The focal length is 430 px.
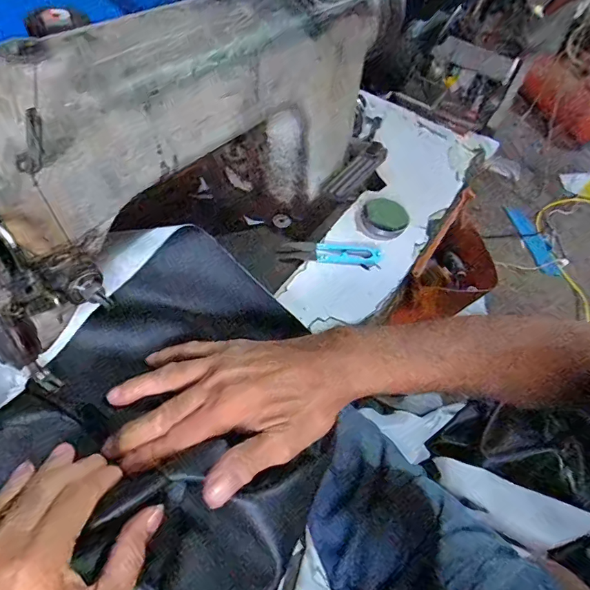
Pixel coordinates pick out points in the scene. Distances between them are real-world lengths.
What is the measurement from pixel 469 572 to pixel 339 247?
15.10 inches

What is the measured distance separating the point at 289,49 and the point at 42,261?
0.733ft

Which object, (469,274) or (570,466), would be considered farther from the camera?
(570,466)

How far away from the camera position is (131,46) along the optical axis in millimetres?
221

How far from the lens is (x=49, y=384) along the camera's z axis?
328 mm

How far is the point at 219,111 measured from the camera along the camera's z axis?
27.8cm

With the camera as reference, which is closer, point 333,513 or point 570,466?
point 333,513

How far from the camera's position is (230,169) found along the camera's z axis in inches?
19.49

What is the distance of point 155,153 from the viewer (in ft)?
0.817

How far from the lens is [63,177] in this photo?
205mm

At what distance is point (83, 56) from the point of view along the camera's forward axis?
0.206m

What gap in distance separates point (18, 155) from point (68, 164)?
0.082 ft

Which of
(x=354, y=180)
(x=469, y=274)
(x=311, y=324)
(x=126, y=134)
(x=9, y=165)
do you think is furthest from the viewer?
(x=469, y=274)

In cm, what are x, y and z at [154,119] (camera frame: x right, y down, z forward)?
(-7.8, -9.7, 23.5)

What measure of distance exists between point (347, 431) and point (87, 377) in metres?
0.313

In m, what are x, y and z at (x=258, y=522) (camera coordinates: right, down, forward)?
(-0.023, 0.144, 0.271)

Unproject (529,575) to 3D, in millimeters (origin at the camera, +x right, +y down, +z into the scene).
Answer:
(269, 322, 490)

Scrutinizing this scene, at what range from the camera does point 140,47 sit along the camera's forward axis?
8.82 inches

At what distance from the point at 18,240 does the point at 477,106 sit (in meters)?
2.382

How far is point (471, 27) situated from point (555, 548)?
1967 millimetres

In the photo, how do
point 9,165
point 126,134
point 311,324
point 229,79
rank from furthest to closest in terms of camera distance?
1. point 311,324
2. point 229,79
3. point 126,134
4. point 9,165

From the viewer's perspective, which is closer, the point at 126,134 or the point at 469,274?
the point at 126,134

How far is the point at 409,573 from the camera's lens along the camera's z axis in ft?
1.538
